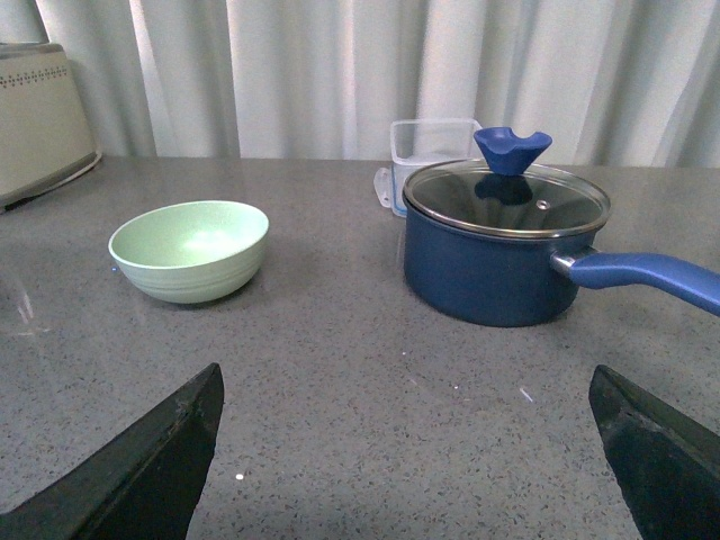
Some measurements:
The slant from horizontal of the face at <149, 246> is 63°.
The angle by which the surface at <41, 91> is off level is 89°.
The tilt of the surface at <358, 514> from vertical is 90°.
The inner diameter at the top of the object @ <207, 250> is 13.0 centimetres.
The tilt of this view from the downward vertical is 60°.
